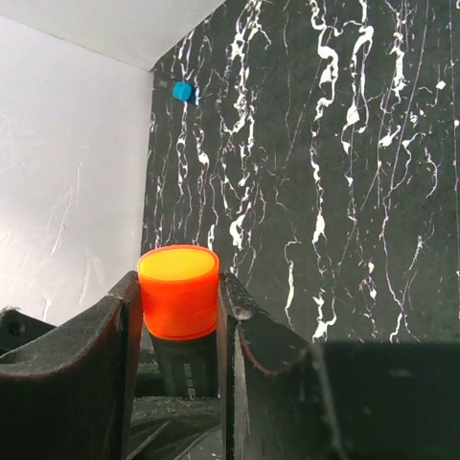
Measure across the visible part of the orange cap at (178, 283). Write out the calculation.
Physical size ≈ 3.5 cm
Edges: (178, 244), (178, 339)
Size in pixels = 339 - 244 = 95 px
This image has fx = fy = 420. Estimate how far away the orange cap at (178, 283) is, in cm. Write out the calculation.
Distance from the camera = focal length × physical size / size in pixels = 420 × 3.5 / 95 = 15.5 cm
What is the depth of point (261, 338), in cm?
8.6
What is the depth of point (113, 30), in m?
0.69
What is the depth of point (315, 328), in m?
0.39
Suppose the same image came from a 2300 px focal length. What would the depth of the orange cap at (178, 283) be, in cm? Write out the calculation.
Distance from the camera = focal length × physical size / size in pixels = 2300 × 3.5 / 95 = 84.7 cm
